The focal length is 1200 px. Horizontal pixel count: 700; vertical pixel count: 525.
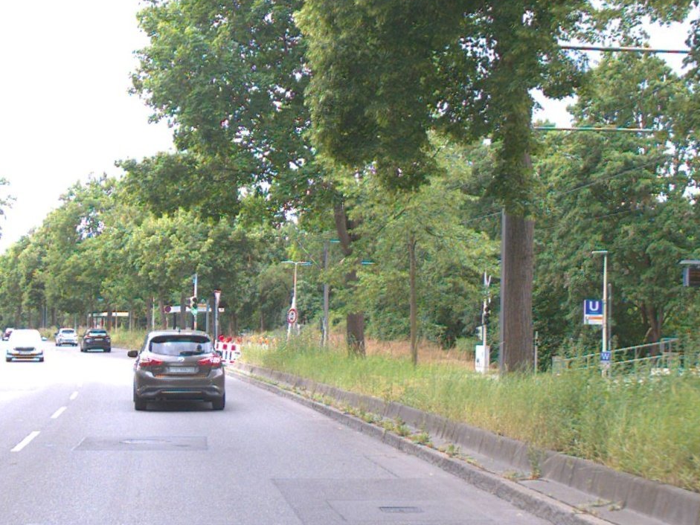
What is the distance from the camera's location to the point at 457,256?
87.3ft

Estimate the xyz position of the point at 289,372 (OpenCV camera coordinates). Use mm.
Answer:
(-1595, 2790, 31922)

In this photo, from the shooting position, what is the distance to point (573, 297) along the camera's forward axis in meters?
59.2

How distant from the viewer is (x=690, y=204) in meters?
56.0

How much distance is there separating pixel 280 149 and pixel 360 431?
1421 cm

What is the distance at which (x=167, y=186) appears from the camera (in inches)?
1397

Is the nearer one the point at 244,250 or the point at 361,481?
the point at 361,481

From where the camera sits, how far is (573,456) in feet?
36.1

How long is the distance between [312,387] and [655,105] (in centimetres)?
3511

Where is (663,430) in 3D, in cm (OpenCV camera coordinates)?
(240, 123, 949)

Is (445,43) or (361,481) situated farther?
(445,43)

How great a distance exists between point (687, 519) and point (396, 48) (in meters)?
11.4

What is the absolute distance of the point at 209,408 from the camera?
78.9 ft

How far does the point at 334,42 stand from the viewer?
17629 millimetres

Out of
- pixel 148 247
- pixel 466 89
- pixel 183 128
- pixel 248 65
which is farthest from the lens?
pixel 148 247

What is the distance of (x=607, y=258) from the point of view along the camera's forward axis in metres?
49.2

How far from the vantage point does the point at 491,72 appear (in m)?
21.8

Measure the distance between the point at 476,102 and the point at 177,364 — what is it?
7.06 meters

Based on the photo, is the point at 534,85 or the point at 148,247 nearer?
the point at 534,85

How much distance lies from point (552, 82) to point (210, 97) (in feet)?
45.6

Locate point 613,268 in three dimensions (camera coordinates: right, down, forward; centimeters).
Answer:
(1211, 27, 5718)

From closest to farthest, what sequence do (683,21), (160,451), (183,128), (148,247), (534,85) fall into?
(683,21), (160,451), (534,85), (183,128), (148,247)

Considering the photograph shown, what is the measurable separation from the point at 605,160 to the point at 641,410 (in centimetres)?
4743
